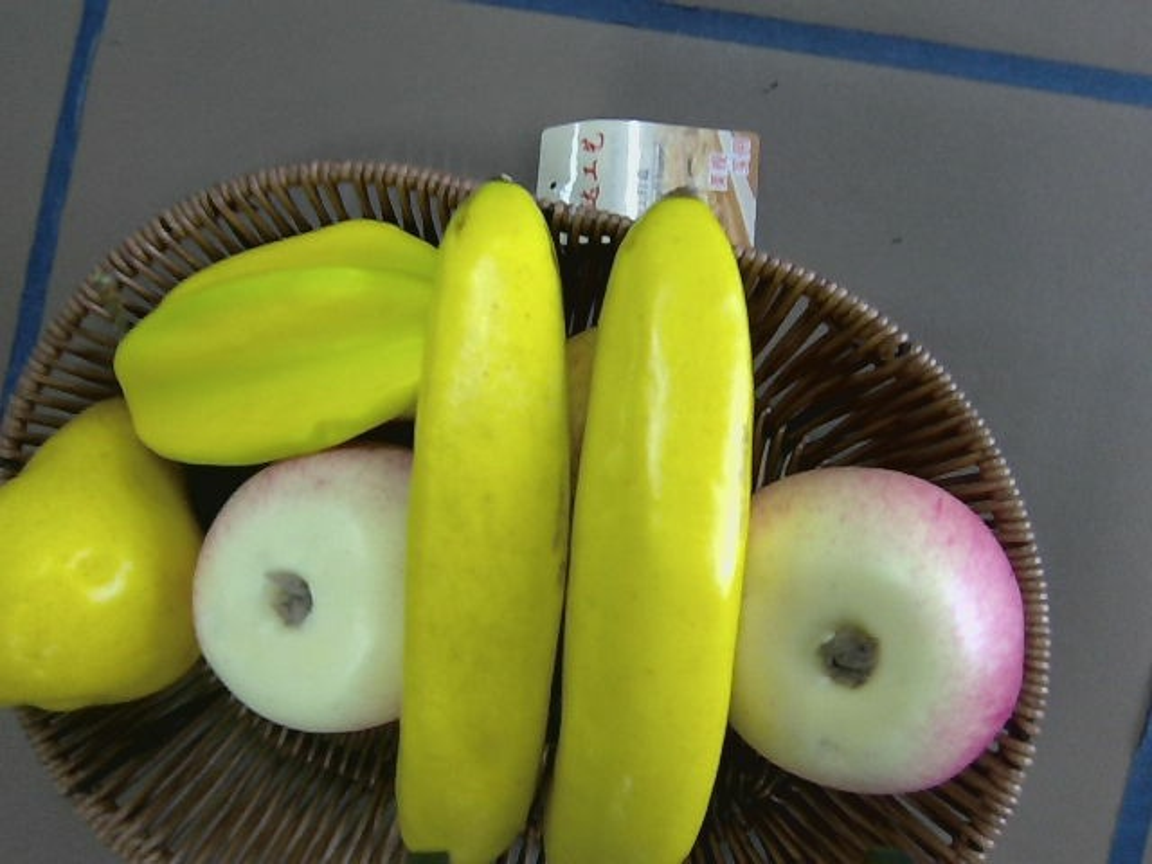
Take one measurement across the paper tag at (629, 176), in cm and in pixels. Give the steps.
Actual span: about 7.2 cm
Edges: (538, 167), (756, 190)
Span in pixels = sqrt((756 - 538)^2 + (190 - 167)^2) = 219 px
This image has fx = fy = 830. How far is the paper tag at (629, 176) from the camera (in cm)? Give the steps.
Depth = focal length * actual span / span in pixels = 830 * 7.2 / 219 = 27.3 cm
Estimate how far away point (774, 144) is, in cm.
27.2
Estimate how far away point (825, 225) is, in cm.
27.0
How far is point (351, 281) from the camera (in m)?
0.214
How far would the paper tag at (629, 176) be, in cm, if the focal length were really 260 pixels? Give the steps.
Depth = focal length * actual span / span in pixels = 260 * 7.2 / 219 = 8.5 cm
